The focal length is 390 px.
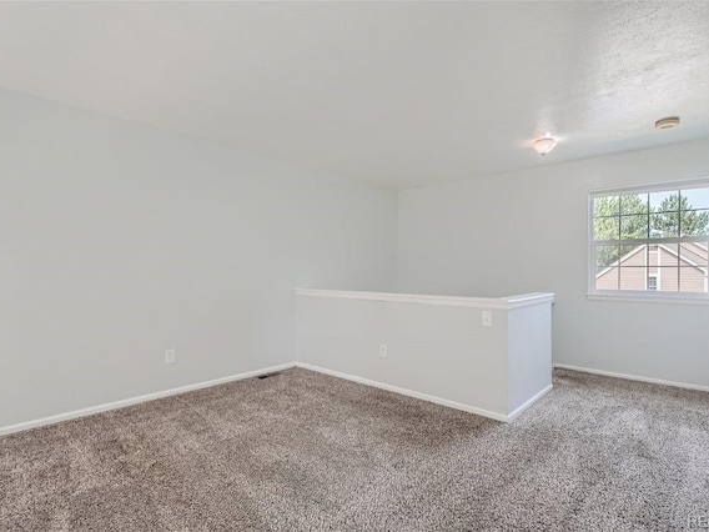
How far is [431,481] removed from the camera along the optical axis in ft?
6.78

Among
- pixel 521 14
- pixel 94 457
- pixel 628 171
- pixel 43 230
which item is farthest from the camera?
pixel 628 171

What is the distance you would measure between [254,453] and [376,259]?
355 cm

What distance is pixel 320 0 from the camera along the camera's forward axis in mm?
1767

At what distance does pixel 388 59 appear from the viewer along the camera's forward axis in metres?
2.25

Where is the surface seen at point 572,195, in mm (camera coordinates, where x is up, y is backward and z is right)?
(795, -4264, 2457)

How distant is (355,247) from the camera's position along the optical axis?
208 inches

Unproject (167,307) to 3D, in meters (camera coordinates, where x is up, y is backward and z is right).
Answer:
(-0.37, -3.53, -1.67)

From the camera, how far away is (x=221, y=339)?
153 inches

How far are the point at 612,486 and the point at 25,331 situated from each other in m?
3.85

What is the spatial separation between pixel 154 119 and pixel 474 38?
2.60 meters

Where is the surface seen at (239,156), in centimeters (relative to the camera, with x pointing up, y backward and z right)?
(113, -405, -119)

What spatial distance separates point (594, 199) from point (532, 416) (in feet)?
8.62

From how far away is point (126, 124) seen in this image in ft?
10.8

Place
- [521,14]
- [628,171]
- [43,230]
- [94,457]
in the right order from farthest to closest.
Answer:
[628,171]
[43,230]
[94,457]
[521,14]

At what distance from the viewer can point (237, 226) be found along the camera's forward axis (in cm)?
403

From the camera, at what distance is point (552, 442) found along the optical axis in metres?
2.50

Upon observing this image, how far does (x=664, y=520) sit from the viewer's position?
1720 millimetres

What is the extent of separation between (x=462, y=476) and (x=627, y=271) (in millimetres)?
3186

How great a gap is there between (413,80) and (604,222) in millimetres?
2982

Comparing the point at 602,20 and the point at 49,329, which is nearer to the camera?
the point at 602,20

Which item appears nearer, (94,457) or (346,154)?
(94,457)

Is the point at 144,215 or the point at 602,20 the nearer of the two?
the point at 602,20
